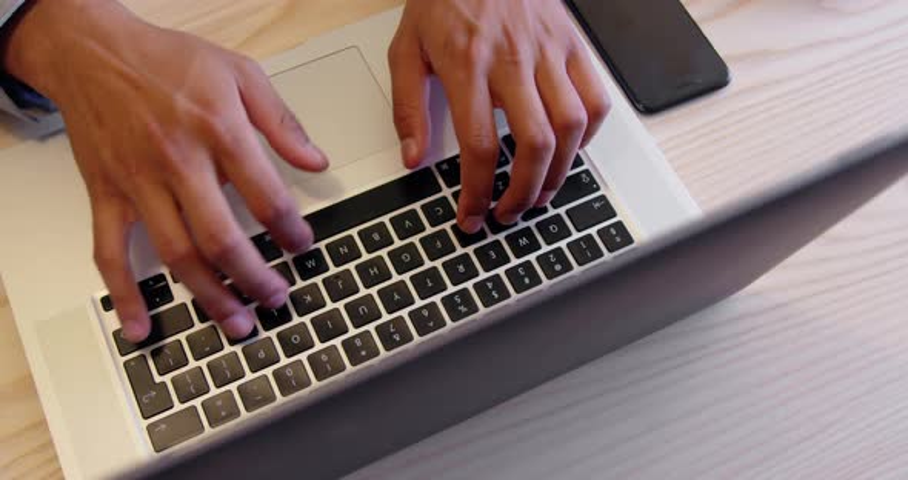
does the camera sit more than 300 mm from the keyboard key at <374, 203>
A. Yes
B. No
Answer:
A.
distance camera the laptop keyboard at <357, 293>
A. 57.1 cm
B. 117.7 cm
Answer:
A.
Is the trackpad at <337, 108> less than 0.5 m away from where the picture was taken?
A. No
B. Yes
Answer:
A.
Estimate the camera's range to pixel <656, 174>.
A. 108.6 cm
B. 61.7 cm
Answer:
B.
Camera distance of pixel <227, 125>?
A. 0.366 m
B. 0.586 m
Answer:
B.
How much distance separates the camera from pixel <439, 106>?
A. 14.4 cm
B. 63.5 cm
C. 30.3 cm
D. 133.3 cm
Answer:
B.
